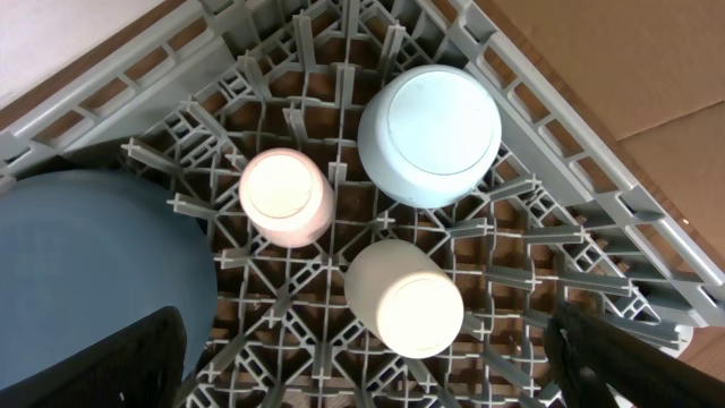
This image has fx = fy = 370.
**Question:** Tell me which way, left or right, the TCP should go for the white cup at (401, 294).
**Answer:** right

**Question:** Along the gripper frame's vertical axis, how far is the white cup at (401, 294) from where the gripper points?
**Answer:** 7.4 cm down

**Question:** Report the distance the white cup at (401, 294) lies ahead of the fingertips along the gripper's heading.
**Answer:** 11.1 cm

